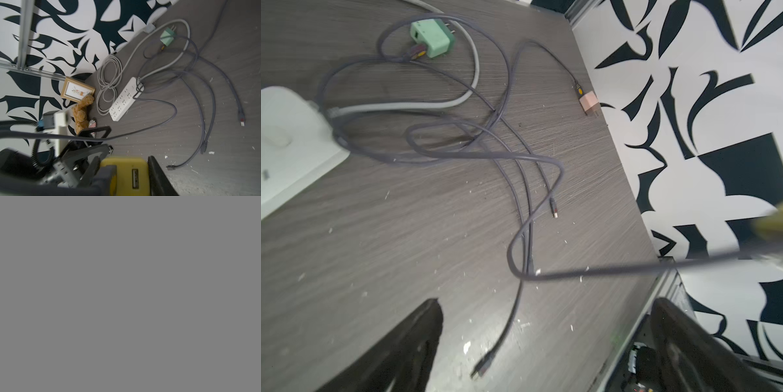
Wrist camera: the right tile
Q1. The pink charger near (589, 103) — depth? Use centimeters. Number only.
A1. 53.0

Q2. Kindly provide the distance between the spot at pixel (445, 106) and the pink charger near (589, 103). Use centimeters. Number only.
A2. 35.7

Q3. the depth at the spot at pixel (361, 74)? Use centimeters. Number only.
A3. 28.9

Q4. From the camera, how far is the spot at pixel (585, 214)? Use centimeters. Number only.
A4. 47.0

